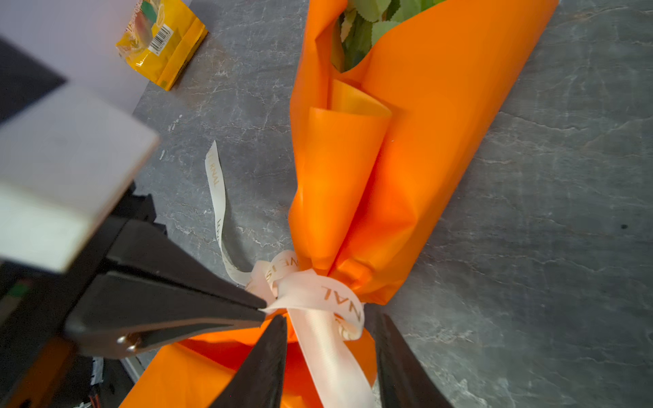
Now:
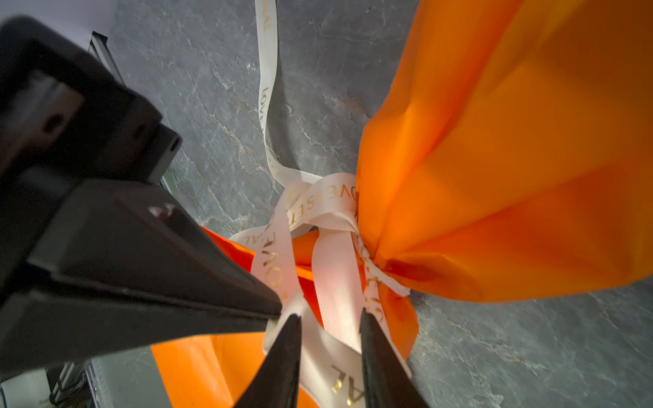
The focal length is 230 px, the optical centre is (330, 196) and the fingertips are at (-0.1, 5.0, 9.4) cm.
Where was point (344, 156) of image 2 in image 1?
[287, 244]
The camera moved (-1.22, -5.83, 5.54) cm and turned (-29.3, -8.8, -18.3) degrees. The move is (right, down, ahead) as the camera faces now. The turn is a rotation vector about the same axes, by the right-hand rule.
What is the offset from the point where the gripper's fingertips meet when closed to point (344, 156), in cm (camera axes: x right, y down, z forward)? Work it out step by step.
Same point in image 1: (287, 244)
Lens distortion: small, but non-square pixels can throw off triangulation
Depth by eye ≈ 18.8 cm
Right of the camera ≈ 1.2 cm
Down from the camera ≈ -3.1 cm
From the fingertips = (right, down, depth) − fingertips = (1.2, -3.1, 18.8) − (-0.1, 5.0, 9.4) = (1.3, -8.1, 9.4) cm
Between the fingers? no
